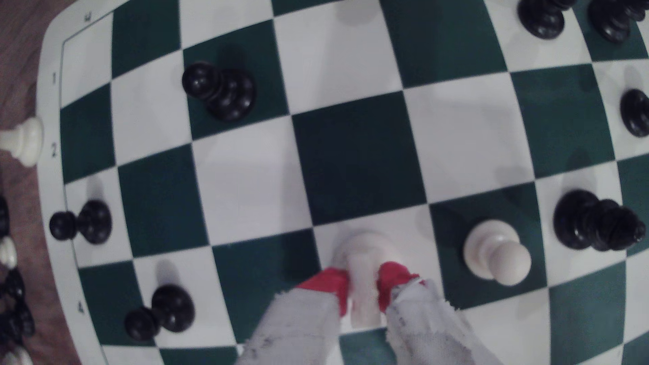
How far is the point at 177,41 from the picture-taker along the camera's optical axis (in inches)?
5.40

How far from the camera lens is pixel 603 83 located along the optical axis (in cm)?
11.8

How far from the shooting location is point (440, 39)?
0.412 ft

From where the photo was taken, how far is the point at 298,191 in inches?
5.19

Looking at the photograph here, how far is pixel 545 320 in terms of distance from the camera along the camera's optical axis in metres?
0.122

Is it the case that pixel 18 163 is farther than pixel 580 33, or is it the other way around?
pixel 18 163

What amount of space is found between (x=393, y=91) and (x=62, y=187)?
144 millimetres

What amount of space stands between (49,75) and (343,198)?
15.8 cm

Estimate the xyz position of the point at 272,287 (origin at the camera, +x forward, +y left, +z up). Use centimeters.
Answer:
(13.3, 2.3, -3.2)

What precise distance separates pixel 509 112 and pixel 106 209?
0.494 ft

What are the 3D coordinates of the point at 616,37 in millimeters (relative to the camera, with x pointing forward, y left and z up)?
(112, -105, 59)

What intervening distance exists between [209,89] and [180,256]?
62 millimetres

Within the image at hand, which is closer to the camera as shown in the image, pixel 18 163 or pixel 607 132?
pixel 607 132

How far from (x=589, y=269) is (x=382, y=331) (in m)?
0.077

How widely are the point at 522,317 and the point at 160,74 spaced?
0.156 m

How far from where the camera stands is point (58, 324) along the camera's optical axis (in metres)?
0.148

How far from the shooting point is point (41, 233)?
0.487ft

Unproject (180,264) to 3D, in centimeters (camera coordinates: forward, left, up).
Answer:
(13.7, 5.7, -2.6)

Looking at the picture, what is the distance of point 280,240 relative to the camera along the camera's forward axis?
0.133 meters

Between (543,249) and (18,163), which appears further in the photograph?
(18,163)

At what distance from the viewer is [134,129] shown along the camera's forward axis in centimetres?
13.9
